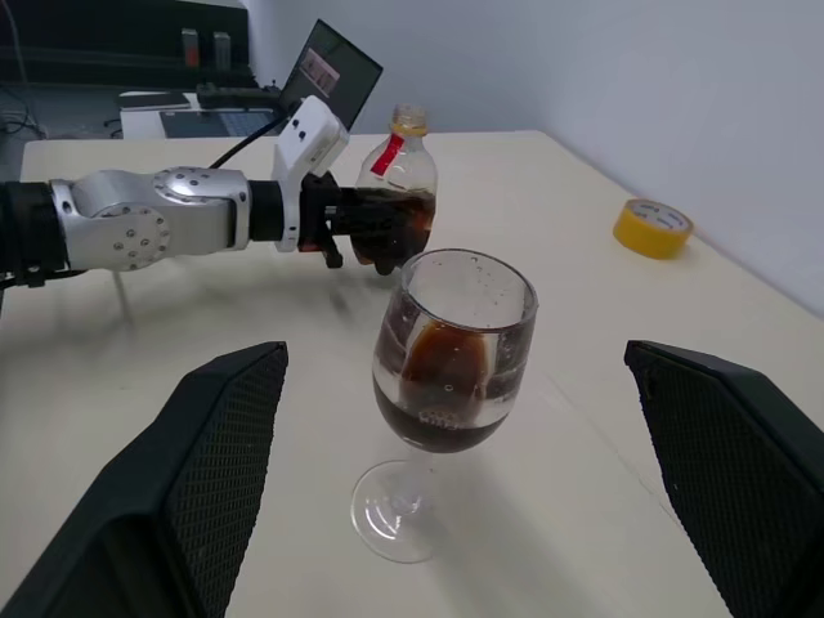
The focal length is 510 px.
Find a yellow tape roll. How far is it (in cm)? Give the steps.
Pixel: (650, 228)
Edges: (620, 213), (682, 244)
Size in the image = sqrt((682 - 620)**2 + (244 - 213)**2) = 69 px
Physical size ~ 8.1 cm
Depth = focal length * physical size / size in the image = 510 * 8.1 / 69 = 59.9 cm
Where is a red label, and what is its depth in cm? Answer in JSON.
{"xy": [395, 142], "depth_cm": 40.7}
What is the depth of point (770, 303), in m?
0.608
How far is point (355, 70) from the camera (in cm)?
94.9
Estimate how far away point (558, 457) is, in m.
0.373
